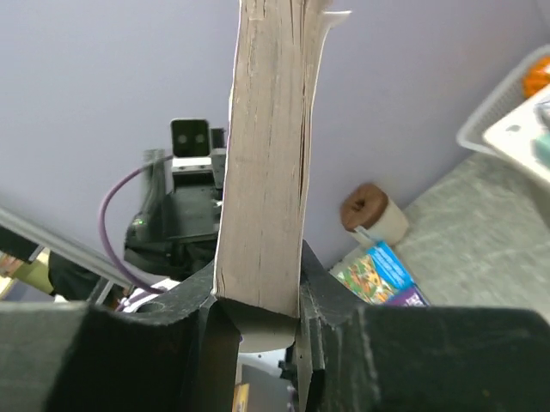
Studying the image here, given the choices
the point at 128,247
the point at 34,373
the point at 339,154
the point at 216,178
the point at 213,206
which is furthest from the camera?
the point at 339,154

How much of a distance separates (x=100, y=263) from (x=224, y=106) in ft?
1.47

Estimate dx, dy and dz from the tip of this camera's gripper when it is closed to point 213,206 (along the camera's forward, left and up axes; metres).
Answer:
(0.155, 0.056, 0.016)

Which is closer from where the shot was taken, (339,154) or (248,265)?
(248,265)

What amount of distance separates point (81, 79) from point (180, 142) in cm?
37.0

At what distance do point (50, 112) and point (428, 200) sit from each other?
0.79m

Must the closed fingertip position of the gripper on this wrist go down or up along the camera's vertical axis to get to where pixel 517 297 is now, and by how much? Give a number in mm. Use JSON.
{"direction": "down", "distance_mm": 130}

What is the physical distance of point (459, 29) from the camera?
65.2 cm

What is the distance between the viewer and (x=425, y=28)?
0.64 meters

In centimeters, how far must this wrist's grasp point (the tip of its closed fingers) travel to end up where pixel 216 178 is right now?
20.2

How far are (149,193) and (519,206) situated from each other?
643 millimetres

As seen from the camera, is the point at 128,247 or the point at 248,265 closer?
the point at 248,265

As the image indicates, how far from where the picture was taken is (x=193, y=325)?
0.210 ft

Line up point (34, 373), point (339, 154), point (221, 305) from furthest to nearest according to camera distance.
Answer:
point (339, 154) > point (221, 305) > point (34, 373)

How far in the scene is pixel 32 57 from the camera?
1.835 feet

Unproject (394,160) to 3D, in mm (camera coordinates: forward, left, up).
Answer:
(781, -262, 100)

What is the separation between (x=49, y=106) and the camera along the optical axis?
60.0 centimetres

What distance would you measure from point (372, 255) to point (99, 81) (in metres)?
0.64

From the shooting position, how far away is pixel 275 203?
0.327 feet

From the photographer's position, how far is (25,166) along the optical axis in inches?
25.39

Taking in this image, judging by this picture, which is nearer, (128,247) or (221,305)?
(221,305)

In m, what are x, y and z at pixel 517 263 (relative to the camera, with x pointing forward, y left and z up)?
(0.562, -0.397, -0.099)

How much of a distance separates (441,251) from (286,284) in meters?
0.66

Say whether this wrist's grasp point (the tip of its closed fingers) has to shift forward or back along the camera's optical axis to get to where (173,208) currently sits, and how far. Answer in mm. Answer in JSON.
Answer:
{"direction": "forward", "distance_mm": 145}

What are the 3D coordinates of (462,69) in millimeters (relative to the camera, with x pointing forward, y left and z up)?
(695, -376, 279)

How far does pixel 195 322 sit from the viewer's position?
0.07 metres

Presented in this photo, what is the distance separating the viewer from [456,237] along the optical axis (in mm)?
671
